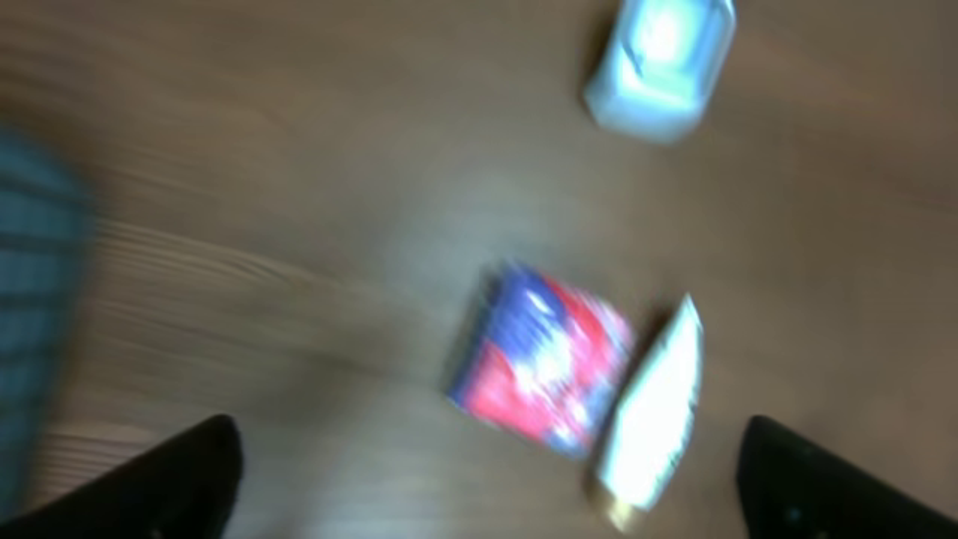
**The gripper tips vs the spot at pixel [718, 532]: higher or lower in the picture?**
Higher

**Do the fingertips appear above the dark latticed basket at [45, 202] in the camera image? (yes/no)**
No

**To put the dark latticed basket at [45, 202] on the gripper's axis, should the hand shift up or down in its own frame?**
Down

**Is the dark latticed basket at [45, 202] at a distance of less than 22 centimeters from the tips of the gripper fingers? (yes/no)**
No

